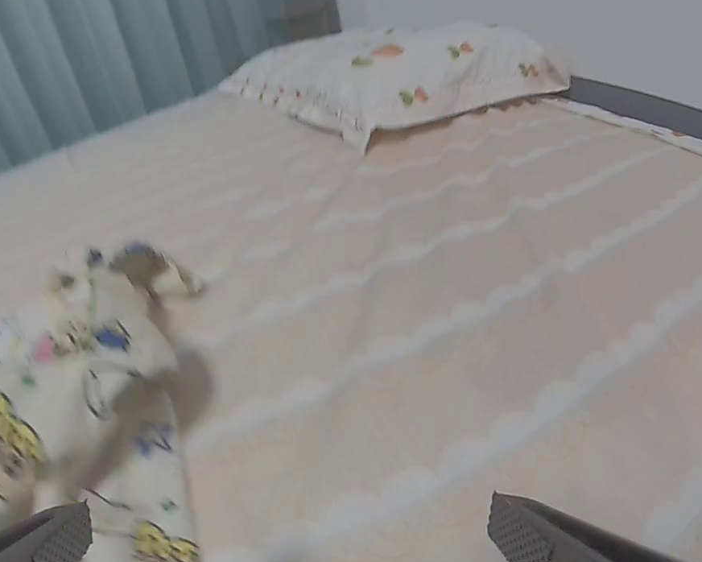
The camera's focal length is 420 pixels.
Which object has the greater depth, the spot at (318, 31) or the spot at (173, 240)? The spot at (318, 31)
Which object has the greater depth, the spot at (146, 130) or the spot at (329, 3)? The spot at (329, 3)
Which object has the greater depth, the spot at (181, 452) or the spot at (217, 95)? The spot at (217, 95)
